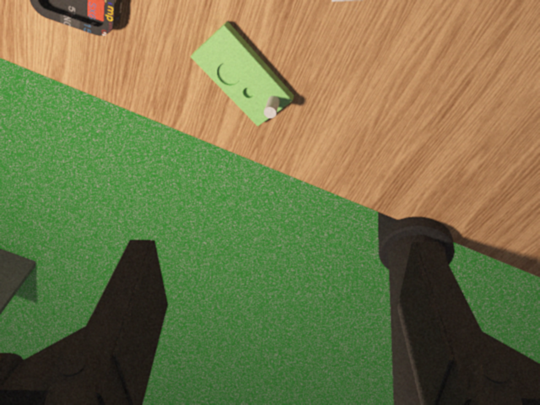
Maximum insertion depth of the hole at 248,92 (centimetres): 0.5
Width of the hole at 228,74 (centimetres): 2.5
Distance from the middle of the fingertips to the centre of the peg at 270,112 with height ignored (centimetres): 15.5
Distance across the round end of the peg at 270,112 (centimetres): 1.2
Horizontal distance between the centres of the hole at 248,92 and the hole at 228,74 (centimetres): 2.7
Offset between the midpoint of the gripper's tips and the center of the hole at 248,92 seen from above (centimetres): 16.0
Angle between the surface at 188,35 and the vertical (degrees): 90
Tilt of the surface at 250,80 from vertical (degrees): 90
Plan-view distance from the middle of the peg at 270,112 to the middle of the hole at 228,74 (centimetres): 5.3
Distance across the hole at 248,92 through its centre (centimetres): 1.2
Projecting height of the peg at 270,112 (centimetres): 2.5
